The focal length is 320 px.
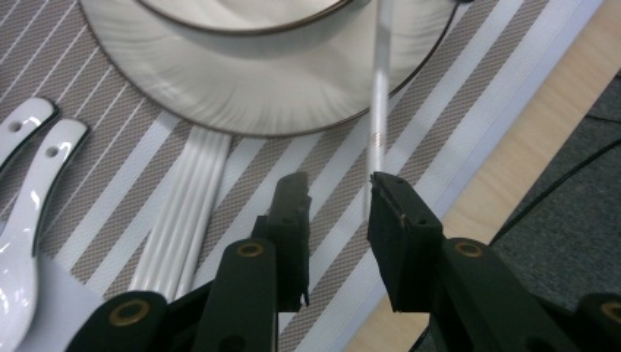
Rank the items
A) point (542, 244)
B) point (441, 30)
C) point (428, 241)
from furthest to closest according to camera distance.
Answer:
point (542, 244), point (441, 30), point (428, 241)

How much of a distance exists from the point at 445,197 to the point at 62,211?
0.697ft

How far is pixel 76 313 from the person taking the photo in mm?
173

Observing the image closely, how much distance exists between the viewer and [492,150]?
17.8cm

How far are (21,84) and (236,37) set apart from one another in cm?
15.4

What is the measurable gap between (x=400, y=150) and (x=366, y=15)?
0.074 meters

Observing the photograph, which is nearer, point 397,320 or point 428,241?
point 428,241

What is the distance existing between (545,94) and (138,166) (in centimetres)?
24.3

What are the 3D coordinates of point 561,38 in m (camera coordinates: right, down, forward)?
(0.142, -0.077, 0.178)

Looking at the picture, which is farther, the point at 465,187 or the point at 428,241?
the point at 465,187

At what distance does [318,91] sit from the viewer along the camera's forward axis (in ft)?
0.538

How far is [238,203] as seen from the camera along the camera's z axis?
0.175 m

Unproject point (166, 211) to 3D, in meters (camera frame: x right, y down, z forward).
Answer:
(-0.078, 0.019, 0.172)

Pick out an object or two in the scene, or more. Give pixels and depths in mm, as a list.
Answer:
- thin white chopstick (377, 110): 136 mm

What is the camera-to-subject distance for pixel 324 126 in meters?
0.141

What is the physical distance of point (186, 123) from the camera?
176 mm

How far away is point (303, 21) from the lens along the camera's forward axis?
10.2cm

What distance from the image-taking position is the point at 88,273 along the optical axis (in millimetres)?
174
